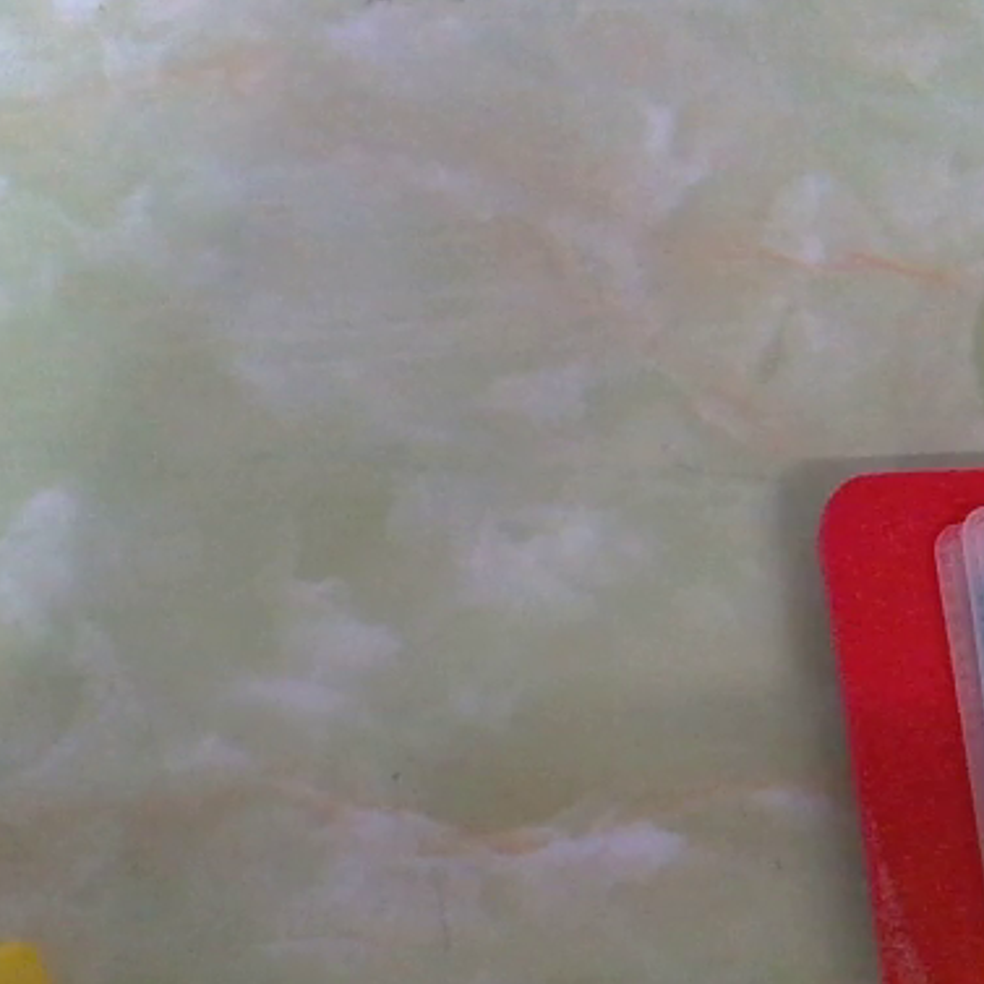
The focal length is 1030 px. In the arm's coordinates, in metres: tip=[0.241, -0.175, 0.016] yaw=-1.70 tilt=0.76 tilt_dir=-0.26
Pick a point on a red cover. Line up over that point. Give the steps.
Red cover: pixel (883, 523)
Where the gripper would land: (542, 924)
Gap right in the picture: about 0.035 m
Gap up in the picture: about 0.042 m
Picture right, in the arm's axes = (cos(yaw), sin(yaw)) = (cos(-1.70), sin(-1.70)) = (-0.129, -0.992)
Picture up, in the arm's axes = (-sin(yaw), cos(yaw)) = (0.992, -0.129)
Move = gap right * picture right + gap up * picture up = 0.035 * (-0.129, -0.992) + 0.042 * (0.992, -0.129) = (0.037, -0.040) m
Target = tip + move = (0.241, -0.175) + (0.037, -0.040) = (0.278, -0.215) m
Length of the move = sqrt(0.037^2 + (-0.040)^2) = 0.054 m
Already lined up (within 0.02 m)? 0.054 >= 0.02, so no
